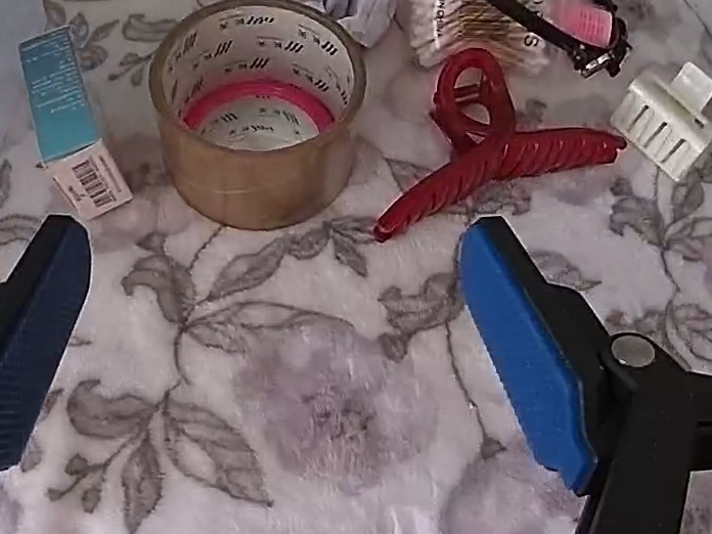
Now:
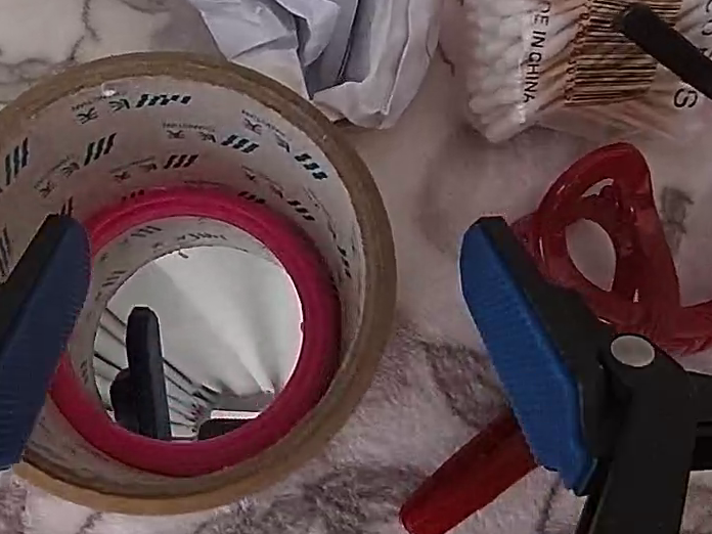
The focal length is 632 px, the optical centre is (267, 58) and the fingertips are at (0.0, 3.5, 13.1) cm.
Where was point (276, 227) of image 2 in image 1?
[304, 98]
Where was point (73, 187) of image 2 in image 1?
[205, 70]
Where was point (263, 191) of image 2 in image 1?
[301, 80]
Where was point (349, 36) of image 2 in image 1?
out of view
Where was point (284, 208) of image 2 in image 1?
[311, 88]
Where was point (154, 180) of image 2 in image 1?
[243, 75]
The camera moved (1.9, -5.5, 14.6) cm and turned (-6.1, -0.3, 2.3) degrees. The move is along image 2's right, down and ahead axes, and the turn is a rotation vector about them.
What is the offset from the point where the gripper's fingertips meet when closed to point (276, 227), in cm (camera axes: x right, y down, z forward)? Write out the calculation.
Match in image 1: (304, 98)
Lens distortion: small
With the camera's turn undone = (304, 98) rotated by (6.1, 0.3, -2.3) degrees = (308, 29)
Disparity in y = 29 − 227 = -198 px
Pixels from centre = 29 − 58 = -29 px
Depth = (focal length × move down − pixels from centre × move ahead) ÷ disparity = (632 × (-5.5) − (-29) × 14.6) ÷ (-198) = (-3476 − (-423.4)) ÷ (-198) = -3052.6 ÷ (-198) = 15.4 cm
Right of the camera ≈ 0.2 cm
Down from the camera ≈ 4.3 cm
Offset = (right, down, depth) − fingertips = (0.2, 4.3, 15.4) − (0.0, 3.5, 13.1) = (0.2, 0.8, 2.3) cm
Would the fingertips close on that exact spot? no
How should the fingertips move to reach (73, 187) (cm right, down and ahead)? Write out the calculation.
Match in image 1: (205, 70)
Lens distortion: small
With the camera's turn undone = (205, 70) rotated by (6.1, 0.3, -2.3) degrees = (207, 5)
Disparity in y = 5 − 187 = -182 px
Pixels from centre = 5 − 58 = -53 px
Depth = (focal length × move down − pixels from centre × move ahead) ÷ disparity = (632 × (-5.5) − (-53) × 14.6) ÷ (-182) = (-3476 − (-773.8)) ÷ (-182) = -2702.2 ÷ (-182) = 14.8 cm
Right of the camera ≈ -4.8 cm
Down from the camera ≈ 3.2 cm
Offset = (right, down, depth) − fingertips = (-4.8, 3.2, 14.8) − (0.0, 3.5, 13.1) = (-4.8, -0.3, 1.7) cm
Would the fingertips close on that exact spot? no
